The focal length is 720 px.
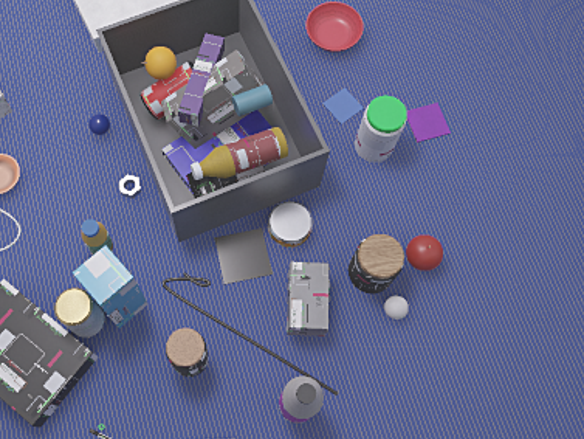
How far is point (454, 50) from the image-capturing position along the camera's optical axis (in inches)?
61.48

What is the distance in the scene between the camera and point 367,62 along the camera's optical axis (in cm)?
153.8

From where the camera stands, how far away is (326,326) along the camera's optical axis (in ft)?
4.177

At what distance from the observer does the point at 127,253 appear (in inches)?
53.74

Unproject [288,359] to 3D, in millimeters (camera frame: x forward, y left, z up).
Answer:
(1323, 7, -254)

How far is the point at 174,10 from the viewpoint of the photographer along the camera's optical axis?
53.85 inches

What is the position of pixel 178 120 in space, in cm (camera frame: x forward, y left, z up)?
(134.0, 21.4, 18.7)

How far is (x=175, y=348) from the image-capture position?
118.9cm

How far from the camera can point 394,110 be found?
1.340m

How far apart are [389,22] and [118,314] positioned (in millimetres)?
852

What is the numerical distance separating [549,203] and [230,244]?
2.065ft

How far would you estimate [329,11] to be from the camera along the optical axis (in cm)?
155.5

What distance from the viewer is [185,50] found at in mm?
1511

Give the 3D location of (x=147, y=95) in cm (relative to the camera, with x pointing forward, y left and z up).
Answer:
(140.1, 28.5, 24.6)
